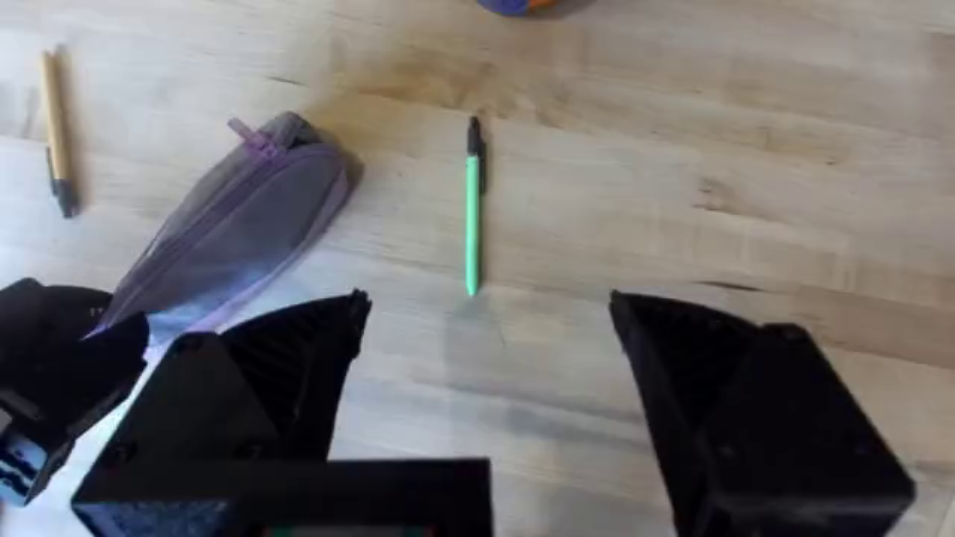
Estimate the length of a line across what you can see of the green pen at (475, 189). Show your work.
True size ≈ 14.7 cm
Endpoints: (474, 294), (476, 117)
Apparent size = √((476 - 474)² + (294 - 117)²) = 177 px
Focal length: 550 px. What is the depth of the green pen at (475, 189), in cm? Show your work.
Distance from the camera = focal length · true size / apparent size = 550 · 14.7 / 177 = 45.7 cm
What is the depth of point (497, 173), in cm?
45.2
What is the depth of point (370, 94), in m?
0.461
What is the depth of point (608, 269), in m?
0.443
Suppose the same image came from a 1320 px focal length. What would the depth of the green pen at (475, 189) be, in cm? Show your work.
Distance from the camera = focal length · true size / apparent size = 1320 · 14.7 / 177 = 109.6 cm
